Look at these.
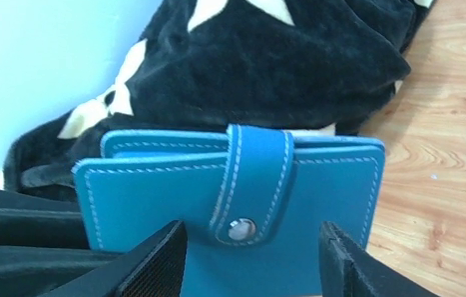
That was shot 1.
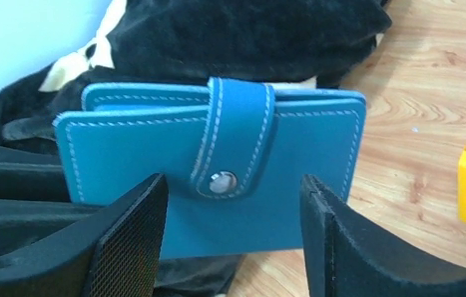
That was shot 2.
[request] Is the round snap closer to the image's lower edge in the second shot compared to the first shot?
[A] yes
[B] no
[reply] [B]
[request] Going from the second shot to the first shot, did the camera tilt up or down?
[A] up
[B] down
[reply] [A]
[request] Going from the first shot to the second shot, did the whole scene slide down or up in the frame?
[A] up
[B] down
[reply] [A]
